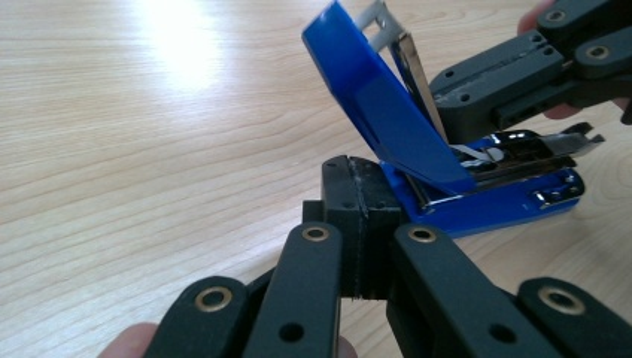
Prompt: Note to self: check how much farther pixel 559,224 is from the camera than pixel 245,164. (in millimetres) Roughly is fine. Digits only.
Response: 36

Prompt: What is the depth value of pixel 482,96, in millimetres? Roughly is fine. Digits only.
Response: 108

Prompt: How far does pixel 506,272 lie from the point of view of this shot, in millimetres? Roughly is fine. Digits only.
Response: 159

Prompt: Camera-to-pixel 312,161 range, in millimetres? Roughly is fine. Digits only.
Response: 172

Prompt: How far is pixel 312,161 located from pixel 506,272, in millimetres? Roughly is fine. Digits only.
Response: 112

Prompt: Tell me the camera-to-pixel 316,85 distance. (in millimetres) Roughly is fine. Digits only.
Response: 211

